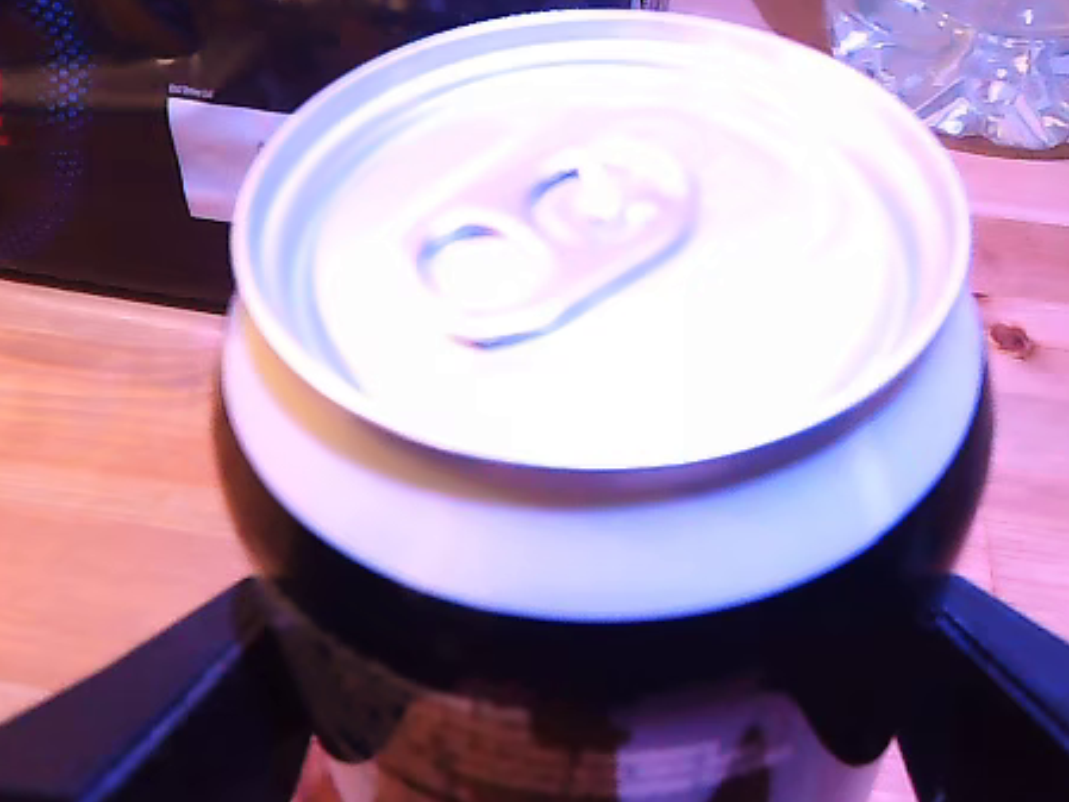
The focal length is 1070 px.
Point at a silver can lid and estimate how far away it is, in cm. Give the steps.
Location: (577, 239)
Edges: (232, 241), (967, 241)
Apparent size = 967 - 232 = 735 px
True size: about 5.8 cm
Depth = focal length * true size / apparent size = 1070 * 5.8 / 735 = 8.4 cm
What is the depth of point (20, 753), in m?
0.082
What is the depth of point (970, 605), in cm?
11.0
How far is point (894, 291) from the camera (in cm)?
8.4
